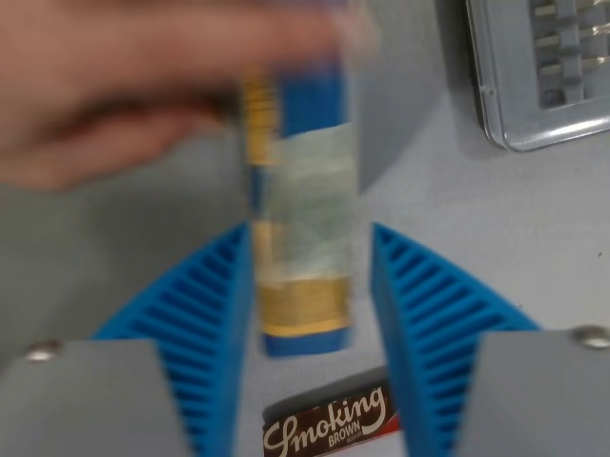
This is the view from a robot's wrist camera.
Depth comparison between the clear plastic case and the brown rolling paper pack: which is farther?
the brown rolling paper pack
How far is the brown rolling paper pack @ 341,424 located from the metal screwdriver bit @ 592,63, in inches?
6.9 in
